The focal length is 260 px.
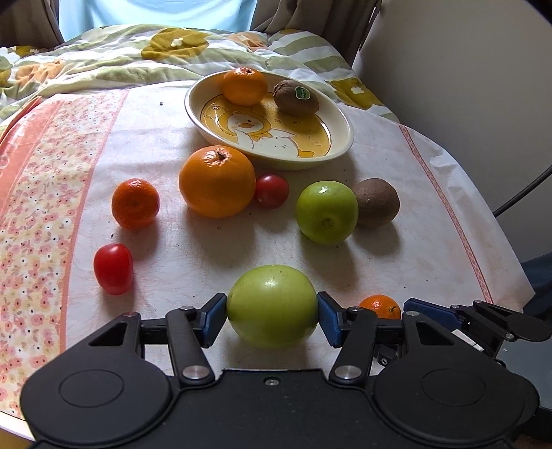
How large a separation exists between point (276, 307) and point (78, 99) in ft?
1.274

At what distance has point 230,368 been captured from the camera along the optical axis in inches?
6.04

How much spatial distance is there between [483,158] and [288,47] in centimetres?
89.9

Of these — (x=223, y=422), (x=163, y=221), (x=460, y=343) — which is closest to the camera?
(x=223, y=422)

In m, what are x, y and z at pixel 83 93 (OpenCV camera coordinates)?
(-0.565, -0.440, 0.519)

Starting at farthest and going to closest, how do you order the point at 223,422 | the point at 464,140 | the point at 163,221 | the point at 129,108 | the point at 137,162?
1. the point at 464,140
2. the point at 129,108
3. the point at 137,162
4. the point at 163,221
5. the point at 223,422

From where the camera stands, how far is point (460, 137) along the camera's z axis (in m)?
0.680

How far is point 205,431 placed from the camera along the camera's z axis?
0.137 feet

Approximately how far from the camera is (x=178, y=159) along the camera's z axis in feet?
0.764

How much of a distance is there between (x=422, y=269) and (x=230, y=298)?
8.34 inches

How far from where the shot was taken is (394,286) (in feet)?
0.724

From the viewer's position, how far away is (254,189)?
0.669 ft

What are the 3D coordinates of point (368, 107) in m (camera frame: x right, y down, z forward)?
(0.324, -0.441, 0.735)

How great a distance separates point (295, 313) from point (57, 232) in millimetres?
204

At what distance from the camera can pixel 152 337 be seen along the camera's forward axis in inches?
3.59

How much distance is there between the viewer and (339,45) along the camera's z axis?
3.599ft

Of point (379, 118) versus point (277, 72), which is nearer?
point (379, 118)

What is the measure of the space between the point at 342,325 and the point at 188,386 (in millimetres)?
66

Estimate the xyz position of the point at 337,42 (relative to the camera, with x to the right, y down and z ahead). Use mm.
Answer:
(364, -1092, 1081)

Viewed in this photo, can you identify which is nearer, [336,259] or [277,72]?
[336,259]

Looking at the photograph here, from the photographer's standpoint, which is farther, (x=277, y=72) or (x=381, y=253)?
(x=277, y=72)

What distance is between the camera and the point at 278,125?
291 mm

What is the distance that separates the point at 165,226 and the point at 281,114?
211mm
